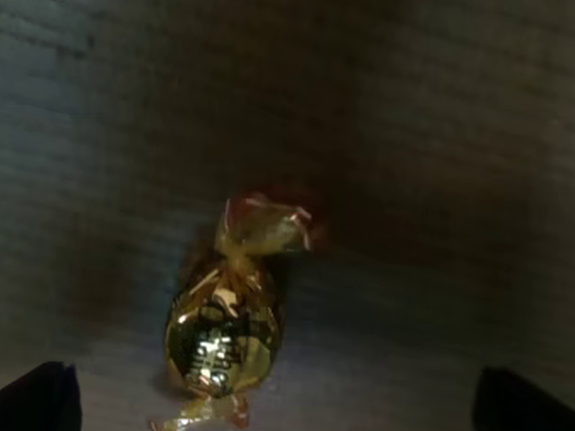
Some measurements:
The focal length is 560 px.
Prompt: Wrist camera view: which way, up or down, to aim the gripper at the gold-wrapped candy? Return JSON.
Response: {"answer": "up"}

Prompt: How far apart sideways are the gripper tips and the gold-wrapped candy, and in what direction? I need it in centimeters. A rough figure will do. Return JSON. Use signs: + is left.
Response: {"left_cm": 1}

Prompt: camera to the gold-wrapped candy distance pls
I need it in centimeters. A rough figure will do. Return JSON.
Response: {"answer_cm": 9}

